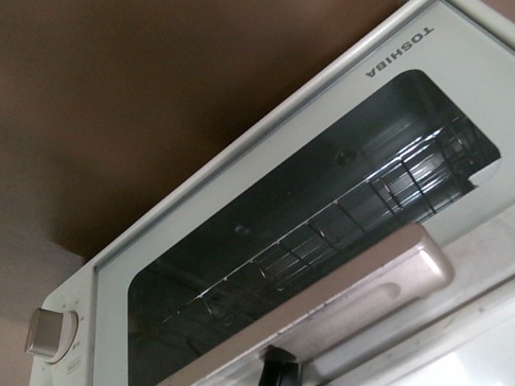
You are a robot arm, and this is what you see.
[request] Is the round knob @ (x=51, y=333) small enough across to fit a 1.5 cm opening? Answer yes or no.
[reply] no
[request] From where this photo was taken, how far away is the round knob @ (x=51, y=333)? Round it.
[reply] That's 27 cm.
